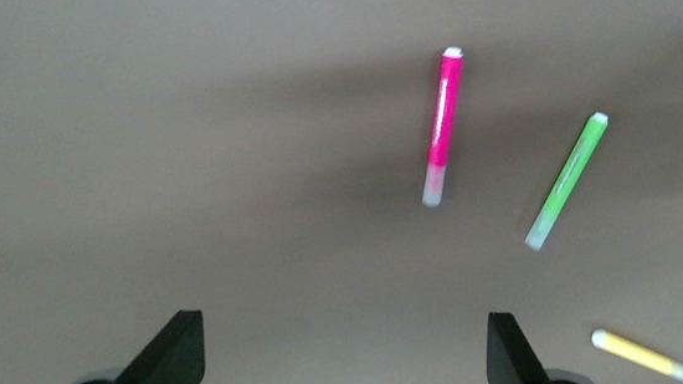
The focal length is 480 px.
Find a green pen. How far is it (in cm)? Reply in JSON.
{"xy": [595, 126], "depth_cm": 40.8}
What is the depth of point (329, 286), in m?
0.439
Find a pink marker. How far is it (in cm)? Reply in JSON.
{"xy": [452, 57], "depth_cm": 37.8}
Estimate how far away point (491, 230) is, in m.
0.440
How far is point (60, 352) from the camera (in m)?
0.429
